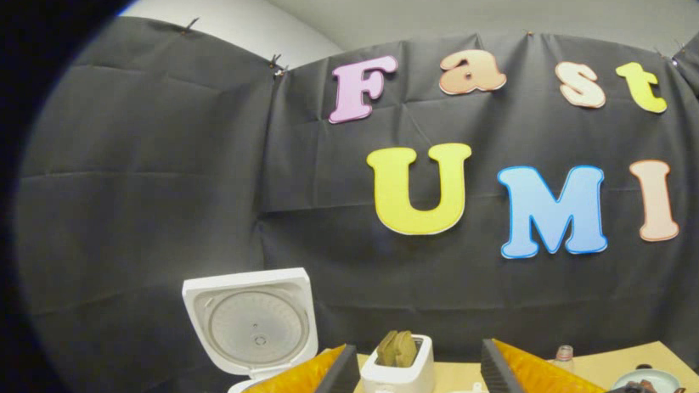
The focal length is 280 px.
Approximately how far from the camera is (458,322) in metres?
0.752

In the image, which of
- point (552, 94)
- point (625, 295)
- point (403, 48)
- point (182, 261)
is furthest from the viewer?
point (403, 48)

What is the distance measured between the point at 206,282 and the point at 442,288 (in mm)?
699

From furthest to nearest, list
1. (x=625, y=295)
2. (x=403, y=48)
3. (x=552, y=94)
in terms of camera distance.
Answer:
(x=403, y=48)
(x=552, y=94)
(x=625, y=295)

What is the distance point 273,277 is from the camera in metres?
0.469

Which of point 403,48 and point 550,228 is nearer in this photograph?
point 550,228

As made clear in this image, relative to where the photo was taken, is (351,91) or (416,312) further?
(351,91)

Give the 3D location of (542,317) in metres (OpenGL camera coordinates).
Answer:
(0.600, -0.435, -0.617)

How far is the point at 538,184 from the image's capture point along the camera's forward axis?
69.1 centimetres

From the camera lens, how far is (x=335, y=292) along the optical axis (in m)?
0.952

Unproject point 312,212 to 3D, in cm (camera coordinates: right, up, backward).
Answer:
(-14.2, -6.7, -103.6)

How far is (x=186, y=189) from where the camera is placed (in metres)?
0.897

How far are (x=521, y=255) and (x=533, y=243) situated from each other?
0.203 feet

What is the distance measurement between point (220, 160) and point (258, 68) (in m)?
0.593

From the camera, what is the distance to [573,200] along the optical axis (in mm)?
625

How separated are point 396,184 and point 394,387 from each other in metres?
0.694

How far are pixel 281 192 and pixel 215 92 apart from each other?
0.611 meters

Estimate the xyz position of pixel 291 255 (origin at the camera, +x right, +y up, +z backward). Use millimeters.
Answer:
(-240, -261, -1052)

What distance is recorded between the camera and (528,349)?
0.618 metres

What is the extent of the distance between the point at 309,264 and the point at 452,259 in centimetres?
53.6

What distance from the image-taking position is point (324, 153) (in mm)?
1065

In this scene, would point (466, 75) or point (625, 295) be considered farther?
point (466, 75)

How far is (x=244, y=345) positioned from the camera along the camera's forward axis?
1.513ft
